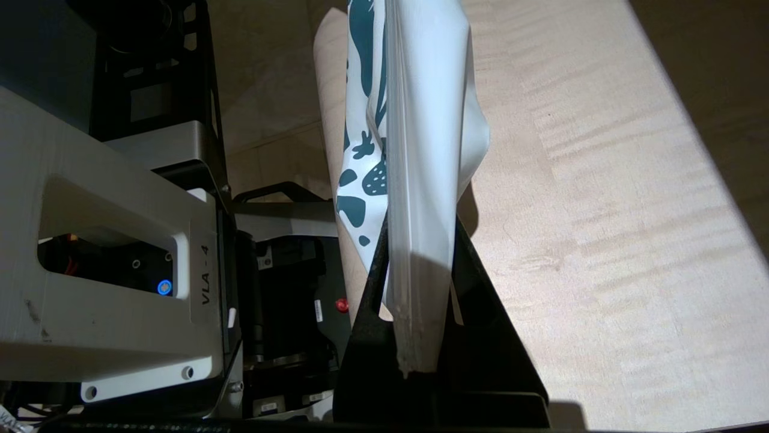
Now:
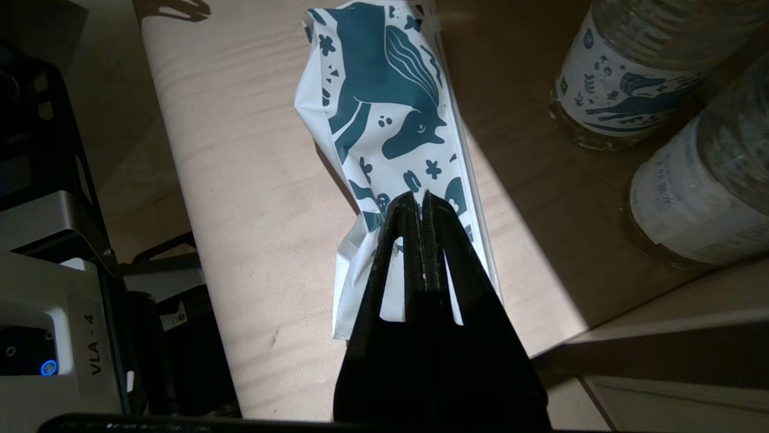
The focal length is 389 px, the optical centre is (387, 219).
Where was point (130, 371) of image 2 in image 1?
[232, 308]
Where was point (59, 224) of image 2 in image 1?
[190, 153]
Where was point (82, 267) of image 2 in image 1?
[204, 198]
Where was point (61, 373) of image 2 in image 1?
[178, 296]
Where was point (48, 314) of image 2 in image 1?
[173, 237]
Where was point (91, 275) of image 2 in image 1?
[210, 207]
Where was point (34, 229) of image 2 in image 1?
[168, 154]
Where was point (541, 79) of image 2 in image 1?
out of view
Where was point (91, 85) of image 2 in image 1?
[216, 28]
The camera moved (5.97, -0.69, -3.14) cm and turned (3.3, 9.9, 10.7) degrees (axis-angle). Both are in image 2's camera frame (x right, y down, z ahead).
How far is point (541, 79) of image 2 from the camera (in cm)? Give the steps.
Match in image 1: out of view, so can't triangulate
Depth by eye ~ 28.6 cm
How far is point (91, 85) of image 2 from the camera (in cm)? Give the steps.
Match in image 1: (216, 28)
Lens distortion: small
Corrected for the turn = (216, 28) rotated by (-3.3, -9.9, -10.7) degrees = (100, 81)
Disparity in x = 100 - 91 = 9 px, too small to triangulate
Depth by eye ~ 137.2 cm
